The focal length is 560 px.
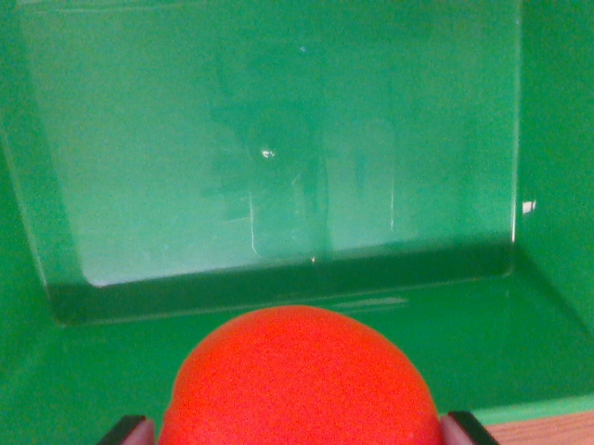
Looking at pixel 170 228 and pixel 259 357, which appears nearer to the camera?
pixel 259 357

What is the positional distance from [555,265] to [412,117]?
5.40 inches

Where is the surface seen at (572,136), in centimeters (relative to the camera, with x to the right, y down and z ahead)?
(16.3, -5.5, 34.4)

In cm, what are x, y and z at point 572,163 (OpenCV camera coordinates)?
(16.5, -4.0, 34.8)

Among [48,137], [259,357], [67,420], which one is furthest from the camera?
[48,137]

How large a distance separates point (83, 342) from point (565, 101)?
35.4 centimetres

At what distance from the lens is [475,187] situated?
1.318ft

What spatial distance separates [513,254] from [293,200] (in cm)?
16.8

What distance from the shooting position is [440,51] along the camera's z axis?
37.0cm

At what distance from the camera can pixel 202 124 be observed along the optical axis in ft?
1.235

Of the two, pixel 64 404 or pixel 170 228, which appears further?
pixel 170 228

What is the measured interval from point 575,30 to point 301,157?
0.180m

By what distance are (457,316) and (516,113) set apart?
14.4 cm

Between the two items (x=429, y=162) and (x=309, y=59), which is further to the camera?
(x=429, y=162)

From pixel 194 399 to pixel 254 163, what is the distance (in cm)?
27.7

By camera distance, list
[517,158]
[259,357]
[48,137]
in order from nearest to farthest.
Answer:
1. [259,357]
2. [48,137]
3. [517,158]

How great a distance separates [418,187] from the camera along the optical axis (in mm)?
399

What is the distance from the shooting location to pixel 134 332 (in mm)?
406

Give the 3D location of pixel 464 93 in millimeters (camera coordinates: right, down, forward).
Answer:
(109, -90, 380)

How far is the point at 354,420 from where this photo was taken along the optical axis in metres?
0.115

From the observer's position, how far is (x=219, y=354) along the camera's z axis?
0.129m

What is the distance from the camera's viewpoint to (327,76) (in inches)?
14.60

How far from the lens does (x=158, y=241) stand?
40.0 centimetres
